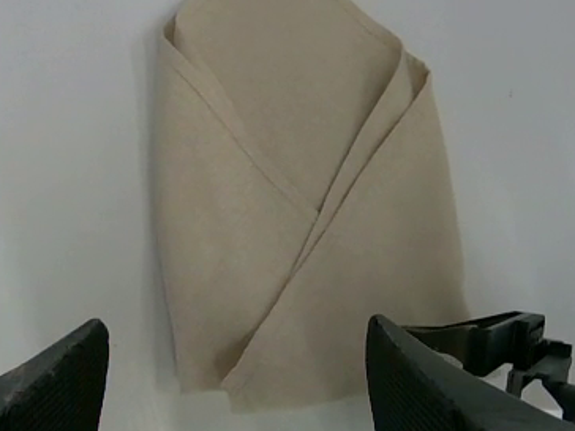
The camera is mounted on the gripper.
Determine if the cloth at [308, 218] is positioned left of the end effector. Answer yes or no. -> No
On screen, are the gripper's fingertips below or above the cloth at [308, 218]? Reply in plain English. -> In the image, the gripper's fingertips are below the cloth at [308, 218].
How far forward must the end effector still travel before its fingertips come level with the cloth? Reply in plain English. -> The approach depth from the fingertips to the cloth is about 21.1 centimetres.
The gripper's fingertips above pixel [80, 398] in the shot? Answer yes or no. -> Yes.
